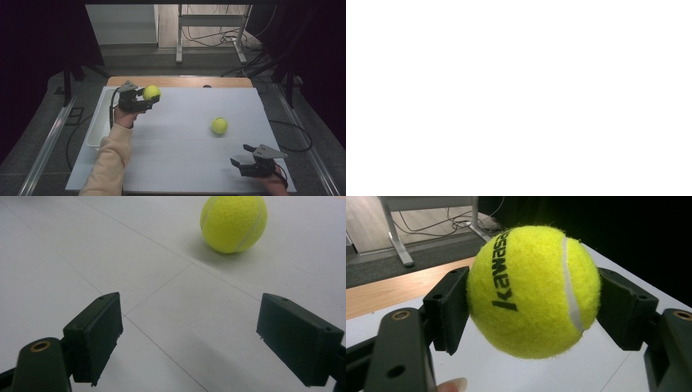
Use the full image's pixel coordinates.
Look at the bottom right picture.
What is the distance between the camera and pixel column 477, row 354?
258 mm
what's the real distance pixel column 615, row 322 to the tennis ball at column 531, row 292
48 mm
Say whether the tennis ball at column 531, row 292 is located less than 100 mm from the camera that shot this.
yes
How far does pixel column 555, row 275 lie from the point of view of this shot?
73 mm
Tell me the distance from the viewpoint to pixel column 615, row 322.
88 mm
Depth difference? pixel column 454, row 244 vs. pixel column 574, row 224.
386 mm
